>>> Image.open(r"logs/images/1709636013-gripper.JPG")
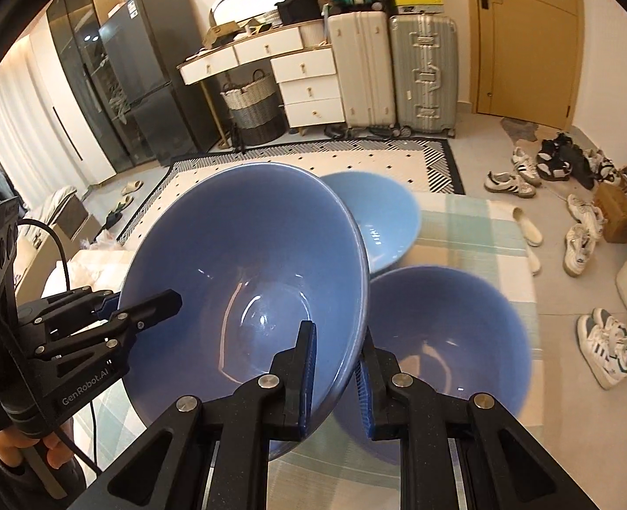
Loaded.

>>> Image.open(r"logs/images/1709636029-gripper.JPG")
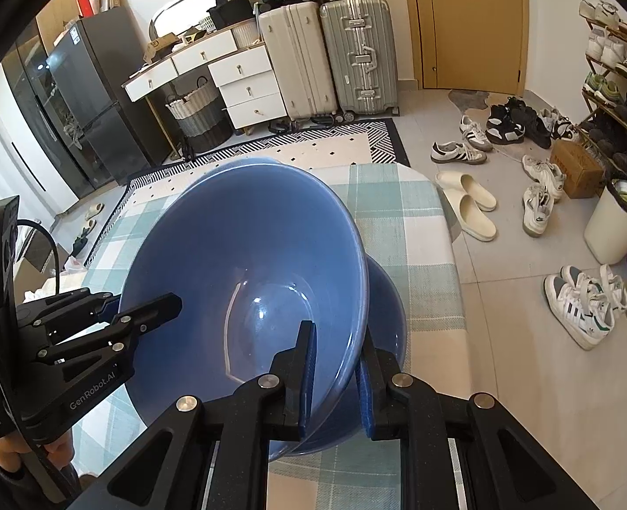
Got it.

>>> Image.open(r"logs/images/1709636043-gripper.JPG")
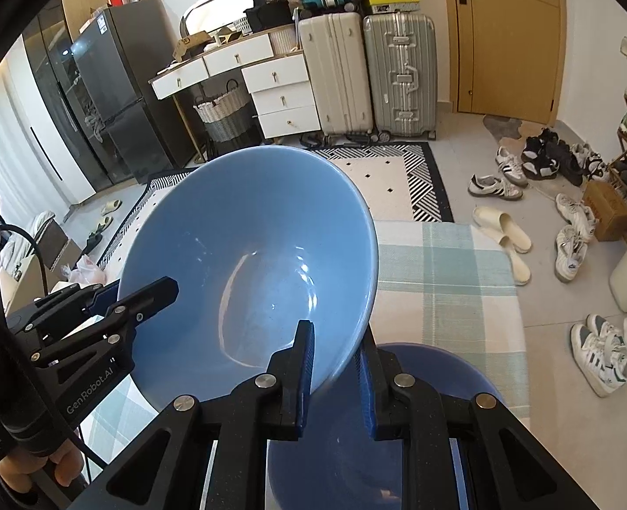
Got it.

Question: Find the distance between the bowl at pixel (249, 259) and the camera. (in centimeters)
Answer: From where the picture was taken, the bowl at pixel (249, 259) is about 21 centimeters away.

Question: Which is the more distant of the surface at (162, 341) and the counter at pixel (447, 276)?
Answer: Ranking the surface at (162, 341) and the counter at pixel (447, 276) by depth, the farther comes out as the counter at pixel (447, 276).

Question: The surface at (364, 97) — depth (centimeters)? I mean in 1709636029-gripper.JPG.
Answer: The surface at (364, 97) is at a depth of 140 centimeters.

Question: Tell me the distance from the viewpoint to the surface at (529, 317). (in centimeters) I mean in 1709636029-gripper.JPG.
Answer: The surface at (529, 317) appears at a camera distance of 62 centimeters.

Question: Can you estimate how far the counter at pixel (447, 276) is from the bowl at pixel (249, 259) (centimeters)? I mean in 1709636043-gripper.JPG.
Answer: Between the bowl at pixel (249, 259) and the counter at pixel (447, 276), the distance is 26 centimeters.

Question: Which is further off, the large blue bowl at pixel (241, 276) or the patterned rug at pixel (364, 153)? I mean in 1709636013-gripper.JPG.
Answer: Comparing the patterned rug at pixel (364, 153) and the large blue bowl at pixel (241, 276), the more distant object is the patterned rug.

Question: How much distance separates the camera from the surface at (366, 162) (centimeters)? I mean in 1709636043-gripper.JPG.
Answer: The depth of the surface at (366, 162) is 137 centimeters.

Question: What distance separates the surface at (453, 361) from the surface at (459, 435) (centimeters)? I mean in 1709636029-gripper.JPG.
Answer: Measured in 3D, the distance from the surface at (453, 361) to the surface at (459, 435) is 20 centimeters.

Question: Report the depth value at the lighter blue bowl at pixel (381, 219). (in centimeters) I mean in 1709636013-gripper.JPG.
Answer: Looking through the camera, the lighter blue bowl at pixel (381, 219) is about 36 centimeters away.

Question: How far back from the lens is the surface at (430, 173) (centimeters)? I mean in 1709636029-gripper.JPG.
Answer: The distance from the camera to the surface at (430, 173) is 110 centimeters.

